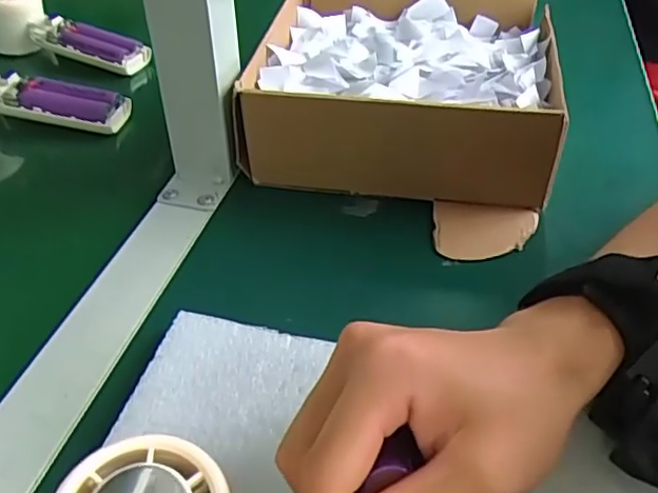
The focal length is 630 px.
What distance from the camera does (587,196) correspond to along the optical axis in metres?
0.42

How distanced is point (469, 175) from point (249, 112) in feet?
0.47

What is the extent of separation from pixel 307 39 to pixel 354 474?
36.0 cm

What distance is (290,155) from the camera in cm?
39.9

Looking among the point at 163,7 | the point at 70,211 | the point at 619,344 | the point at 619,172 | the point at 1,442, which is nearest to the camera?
the point at 619,344

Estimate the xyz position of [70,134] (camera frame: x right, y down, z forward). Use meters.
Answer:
(-0.202, -0.088, 0.489)

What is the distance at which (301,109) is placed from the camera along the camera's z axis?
37.2cm

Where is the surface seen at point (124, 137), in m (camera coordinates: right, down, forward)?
(-0.162, -0.087, 0.497)

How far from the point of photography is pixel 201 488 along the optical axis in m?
0.21

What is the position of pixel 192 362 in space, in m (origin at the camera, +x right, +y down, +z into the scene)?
(-0.065, 0.055, 0.303)

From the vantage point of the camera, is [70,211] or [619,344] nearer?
[619,344]

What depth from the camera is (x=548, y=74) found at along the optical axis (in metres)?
0.43

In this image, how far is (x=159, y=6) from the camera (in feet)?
1.16

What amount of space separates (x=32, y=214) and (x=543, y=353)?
16.33 inches

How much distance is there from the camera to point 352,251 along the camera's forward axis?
38.6 centimetres

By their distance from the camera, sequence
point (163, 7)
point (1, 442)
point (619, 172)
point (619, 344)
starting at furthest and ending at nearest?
point (619, 172) → point (163, 7) → point (1, 442) → point (619, 344)

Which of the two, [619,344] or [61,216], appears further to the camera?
[61,216]

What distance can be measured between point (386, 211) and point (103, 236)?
0.789ft

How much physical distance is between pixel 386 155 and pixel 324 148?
39 mm

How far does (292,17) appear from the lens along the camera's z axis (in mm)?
500

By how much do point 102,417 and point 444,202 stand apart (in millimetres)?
239

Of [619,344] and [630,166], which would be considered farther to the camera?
[630,166]

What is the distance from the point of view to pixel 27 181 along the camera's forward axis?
0.49 meters
